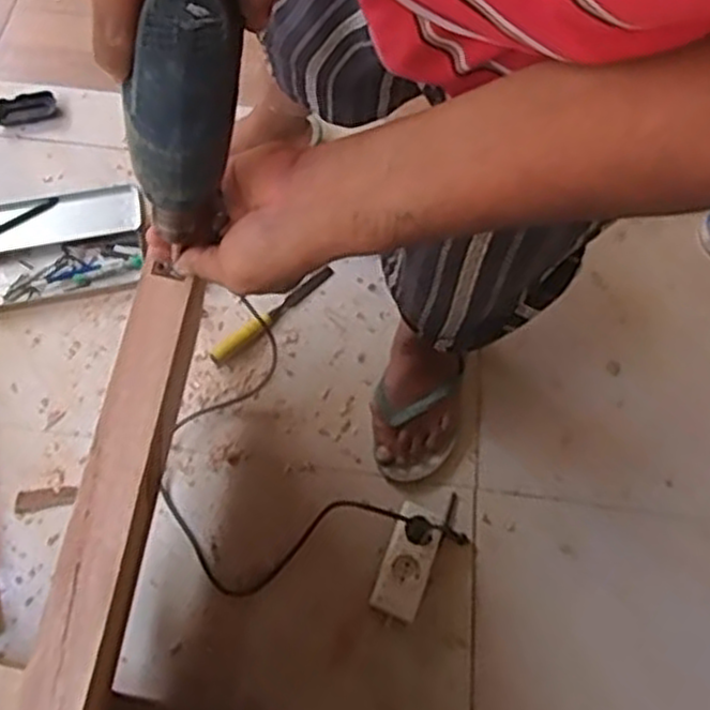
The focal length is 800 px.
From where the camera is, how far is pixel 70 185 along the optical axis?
4.262 ft

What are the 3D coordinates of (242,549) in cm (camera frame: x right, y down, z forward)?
(-15.5, 24.7, 113.1)

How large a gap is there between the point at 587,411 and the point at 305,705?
21.62 inches

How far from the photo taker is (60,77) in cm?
137.1

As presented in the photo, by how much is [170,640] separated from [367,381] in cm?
42.9

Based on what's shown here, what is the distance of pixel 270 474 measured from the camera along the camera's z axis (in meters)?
1.17

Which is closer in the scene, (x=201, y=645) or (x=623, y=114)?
(x=623, y=114)

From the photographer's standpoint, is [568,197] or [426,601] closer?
[568,197]

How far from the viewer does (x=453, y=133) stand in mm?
399

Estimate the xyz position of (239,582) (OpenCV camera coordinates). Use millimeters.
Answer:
(-157, 284, 1116)

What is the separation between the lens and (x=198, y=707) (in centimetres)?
105.3

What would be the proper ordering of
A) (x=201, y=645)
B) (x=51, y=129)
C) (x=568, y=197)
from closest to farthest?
1. (x=568, y=197)
2. (x=201, y=645)
3. (x=51, y=129)

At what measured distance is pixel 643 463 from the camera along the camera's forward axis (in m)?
1.22

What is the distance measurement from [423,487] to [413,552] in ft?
0.31

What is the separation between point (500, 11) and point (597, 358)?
967mm

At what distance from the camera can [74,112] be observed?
1.34 meters

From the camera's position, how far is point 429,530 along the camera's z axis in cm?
112.7

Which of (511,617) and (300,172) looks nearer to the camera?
(300,172)

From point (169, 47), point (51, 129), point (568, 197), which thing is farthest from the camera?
point (51, 129)

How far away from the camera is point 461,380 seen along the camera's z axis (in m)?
1.21

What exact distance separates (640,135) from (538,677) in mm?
908

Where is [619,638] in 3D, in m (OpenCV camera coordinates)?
(0.333, 0.347, 1.151)

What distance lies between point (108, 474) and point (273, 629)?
0.65 metres
